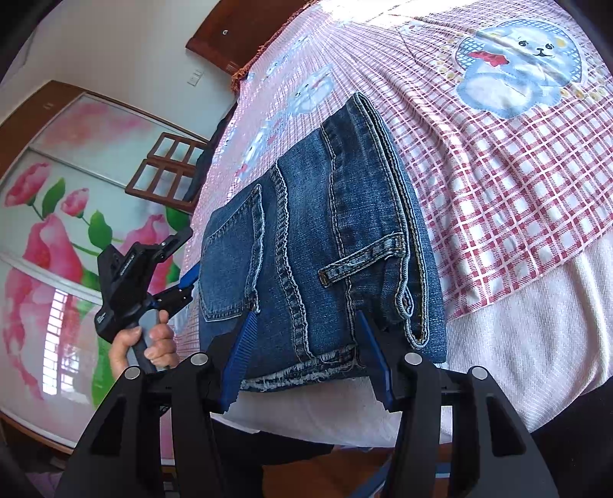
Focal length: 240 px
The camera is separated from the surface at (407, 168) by 14.6 cm.
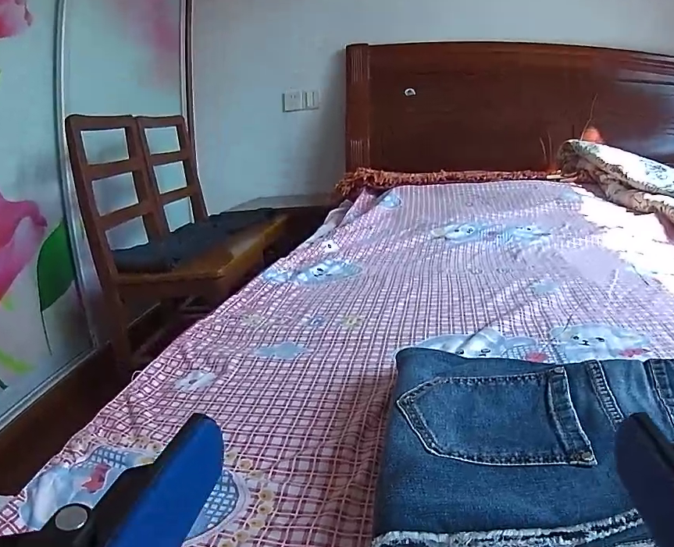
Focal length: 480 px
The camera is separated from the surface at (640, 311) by 56.3 cm.
